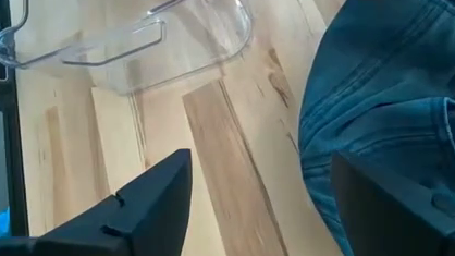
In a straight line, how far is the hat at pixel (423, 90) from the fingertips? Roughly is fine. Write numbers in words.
Fifteen centimetres

